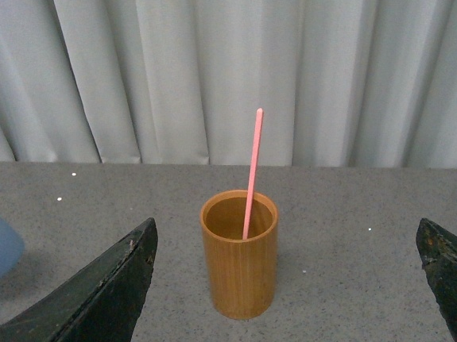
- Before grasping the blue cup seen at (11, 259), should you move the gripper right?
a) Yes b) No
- b
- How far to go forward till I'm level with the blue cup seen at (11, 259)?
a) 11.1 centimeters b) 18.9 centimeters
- b
